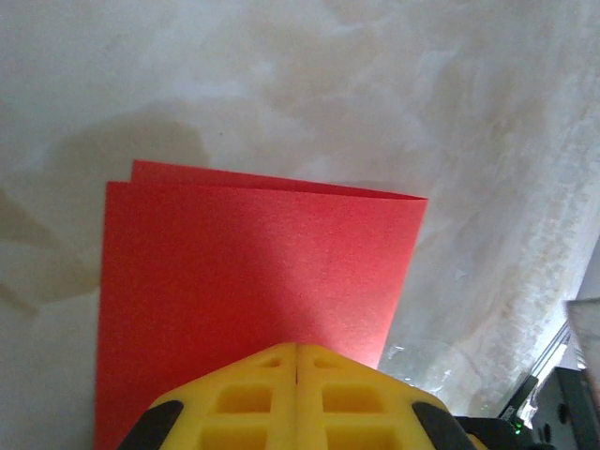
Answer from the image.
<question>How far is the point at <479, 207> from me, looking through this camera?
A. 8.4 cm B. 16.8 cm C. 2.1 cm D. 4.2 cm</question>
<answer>B</answer>
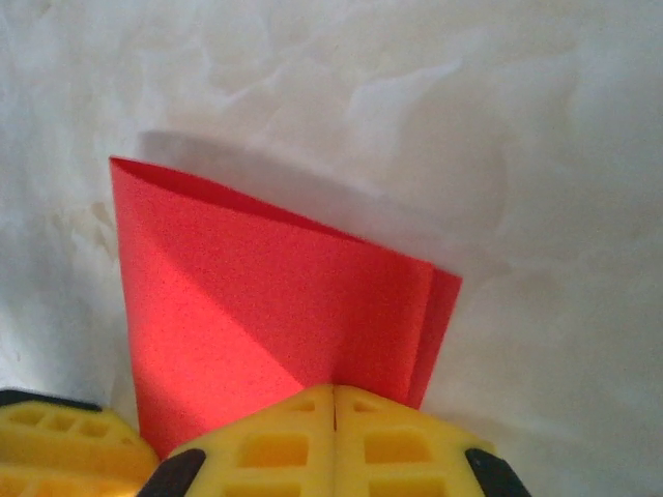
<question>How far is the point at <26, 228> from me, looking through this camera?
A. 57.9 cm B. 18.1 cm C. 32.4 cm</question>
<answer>B</answer>
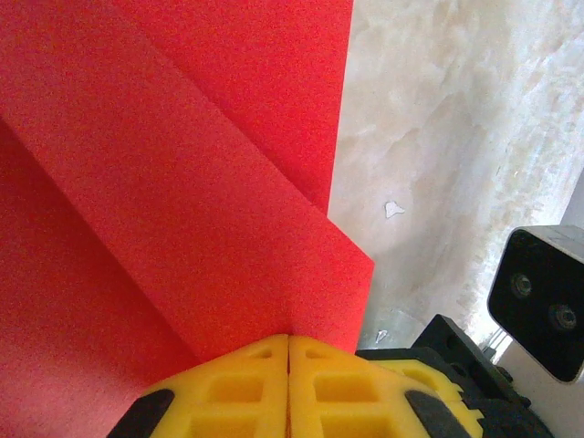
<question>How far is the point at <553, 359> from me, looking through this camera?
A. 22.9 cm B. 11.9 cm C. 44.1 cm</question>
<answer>B</answer>
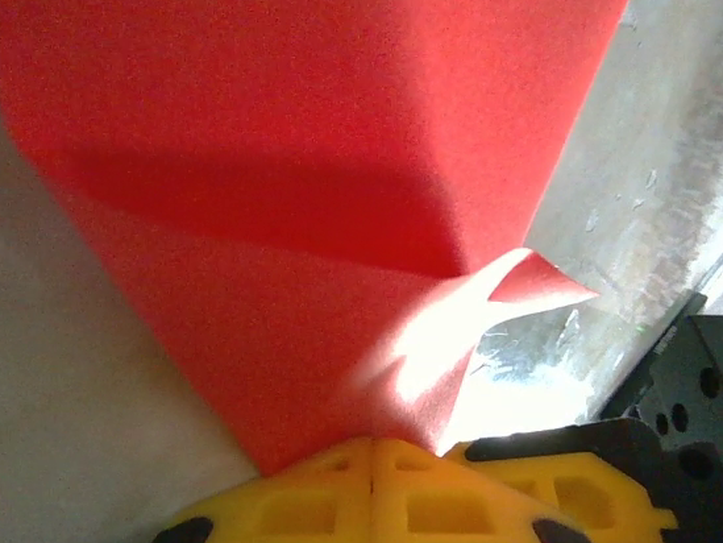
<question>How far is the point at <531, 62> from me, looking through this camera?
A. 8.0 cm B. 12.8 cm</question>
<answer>A</answer>
